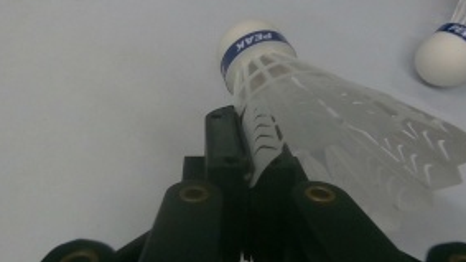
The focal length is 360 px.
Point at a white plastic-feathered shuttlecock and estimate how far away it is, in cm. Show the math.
Location: (371, 147)
Endpoints: (226, 84), (431, 198)
Size in the image = √((431 - 226)² + (198 - 84)²) = 235 px
Actual size ≈ 8.1 cm
Depth = focal length · actual size / size in the image = 360 · 8.1 / 235 = 12.4 cm
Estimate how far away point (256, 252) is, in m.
0.080
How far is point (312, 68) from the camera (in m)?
0.123
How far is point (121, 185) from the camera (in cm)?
16.5
